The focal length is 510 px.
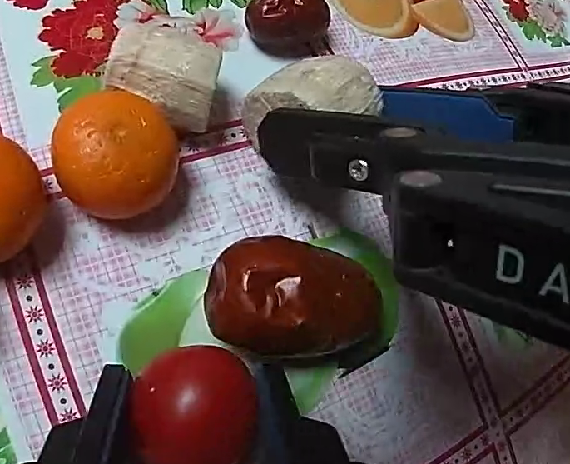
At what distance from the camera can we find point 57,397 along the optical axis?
11.6 cm

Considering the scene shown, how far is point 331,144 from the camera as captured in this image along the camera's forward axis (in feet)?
0.39

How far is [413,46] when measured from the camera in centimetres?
20.9

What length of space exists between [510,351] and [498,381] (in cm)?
1.3

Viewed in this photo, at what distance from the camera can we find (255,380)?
0.12 metres

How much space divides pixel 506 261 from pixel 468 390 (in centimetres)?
10.9

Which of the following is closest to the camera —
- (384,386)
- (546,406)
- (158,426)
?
(158,426)

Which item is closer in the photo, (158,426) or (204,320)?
(158,426)

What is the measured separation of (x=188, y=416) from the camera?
0.10 m

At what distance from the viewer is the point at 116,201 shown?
0.12 meters

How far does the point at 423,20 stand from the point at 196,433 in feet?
0.66

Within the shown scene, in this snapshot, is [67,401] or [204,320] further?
[204,320]

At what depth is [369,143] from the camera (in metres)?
0.11

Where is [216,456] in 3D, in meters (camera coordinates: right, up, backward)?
(-0.014, -0.049, -0.105)

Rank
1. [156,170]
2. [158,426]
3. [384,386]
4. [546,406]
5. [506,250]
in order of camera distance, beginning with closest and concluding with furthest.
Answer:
[506,250] < [158,426] < [156,170] < [384,386] < [546,406]

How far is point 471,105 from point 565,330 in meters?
0.09

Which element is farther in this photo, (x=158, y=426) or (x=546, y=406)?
(x=546, y=406)

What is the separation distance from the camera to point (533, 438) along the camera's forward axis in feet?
0.54

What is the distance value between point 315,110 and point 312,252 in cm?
3.6

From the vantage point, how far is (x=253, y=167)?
0.16 metres

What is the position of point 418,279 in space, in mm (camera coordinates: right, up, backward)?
(22, -7, -81)

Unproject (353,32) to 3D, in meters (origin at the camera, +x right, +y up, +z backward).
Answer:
(0.030, 0.081, -0.198)

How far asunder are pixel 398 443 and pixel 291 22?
0.463ft
